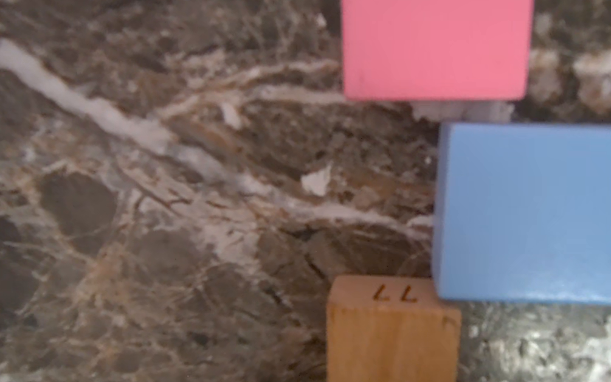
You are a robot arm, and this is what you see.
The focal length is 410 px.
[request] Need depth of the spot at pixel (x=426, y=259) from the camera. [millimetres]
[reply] I'd say 82 mm.
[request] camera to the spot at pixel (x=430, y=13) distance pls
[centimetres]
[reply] Estimated at 6 cm.
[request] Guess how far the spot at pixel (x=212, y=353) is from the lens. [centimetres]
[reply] The depth is 10 cm.
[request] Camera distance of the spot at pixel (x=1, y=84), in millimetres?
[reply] Maybe 95 mm.
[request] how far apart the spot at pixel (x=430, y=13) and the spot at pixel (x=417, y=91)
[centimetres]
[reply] Somewhere around 1 cm.
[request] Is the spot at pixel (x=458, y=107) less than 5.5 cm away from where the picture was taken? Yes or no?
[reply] No.
